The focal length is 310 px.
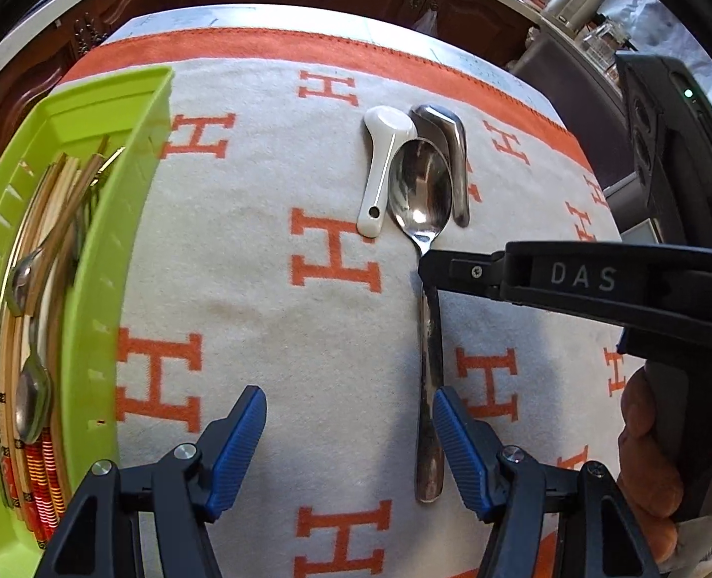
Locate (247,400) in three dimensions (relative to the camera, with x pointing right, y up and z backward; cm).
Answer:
(-3.9, -3.9, -9.9)

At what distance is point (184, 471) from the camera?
6.1cm

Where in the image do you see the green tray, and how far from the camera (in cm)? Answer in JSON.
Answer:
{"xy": [102, 254], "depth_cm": 9.3}

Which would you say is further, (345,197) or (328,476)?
(345,197)

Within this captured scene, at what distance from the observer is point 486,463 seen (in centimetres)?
7.0

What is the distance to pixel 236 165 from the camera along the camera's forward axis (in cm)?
16.1

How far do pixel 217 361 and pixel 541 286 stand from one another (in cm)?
13.6

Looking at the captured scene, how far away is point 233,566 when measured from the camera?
0.092m

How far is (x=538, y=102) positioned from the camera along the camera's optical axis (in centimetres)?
35.4

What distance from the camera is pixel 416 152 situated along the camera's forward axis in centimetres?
17.5

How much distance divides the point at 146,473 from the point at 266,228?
0.410 ft

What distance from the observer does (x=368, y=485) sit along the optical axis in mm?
124

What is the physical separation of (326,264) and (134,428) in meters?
0.126

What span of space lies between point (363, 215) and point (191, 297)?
0.327 ft

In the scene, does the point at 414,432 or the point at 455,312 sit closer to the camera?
the point at 414,432

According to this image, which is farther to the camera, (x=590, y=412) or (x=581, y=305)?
(x=590, y=412)

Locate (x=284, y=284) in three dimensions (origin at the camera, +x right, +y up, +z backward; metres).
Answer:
(-0.034, 0.002, -0.146)

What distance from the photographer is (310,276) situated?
151mm
